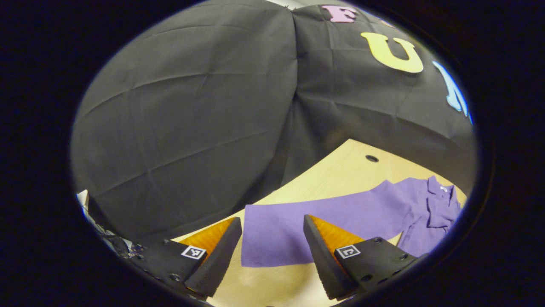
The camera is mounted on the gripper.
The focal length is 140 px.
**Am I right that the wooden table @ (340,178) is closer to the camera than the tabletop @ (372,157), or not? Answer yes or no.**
Yes.

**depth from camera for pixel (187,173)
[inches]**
24.3 inches.

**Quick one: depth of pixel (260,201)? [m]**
0.268 metres.

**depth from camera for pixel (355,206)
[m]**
0.233 metres.

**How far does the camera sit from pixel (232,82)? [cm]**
58.5 centimetres.

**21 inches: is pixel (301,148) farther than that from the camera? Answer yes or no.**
Yes.

